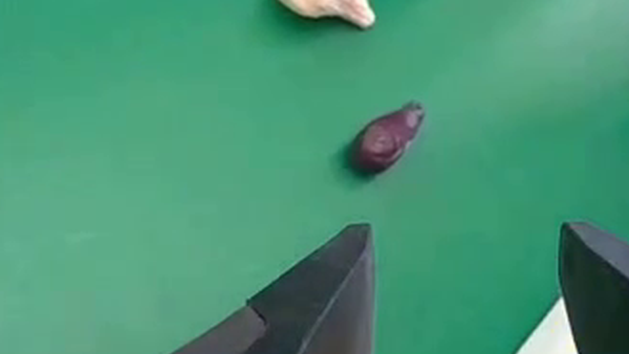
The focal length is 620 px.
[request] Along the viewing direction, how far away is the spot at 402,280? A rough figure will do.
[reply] Roughly 31 cm.
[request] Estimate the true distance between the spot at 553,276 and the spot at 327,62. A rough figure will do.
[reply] Around 18 cm, point to point.
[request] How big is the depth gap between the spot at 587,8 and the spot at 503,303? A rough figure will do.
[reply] Looks like 14 cm.
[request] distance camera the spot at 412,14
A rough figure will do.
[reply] It's 38 cm away.
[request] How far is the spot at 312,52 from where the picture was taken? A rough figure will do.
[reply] About 34 cm.
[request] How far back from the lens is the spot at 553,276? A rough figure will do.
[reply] 35 cm from the camera.
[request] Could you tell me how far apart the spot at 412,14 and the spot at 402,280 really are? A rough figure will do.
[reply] 17 cm
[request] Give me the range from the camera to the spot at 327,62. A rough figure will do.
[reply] Roughly 34 cm from the viewpoint.
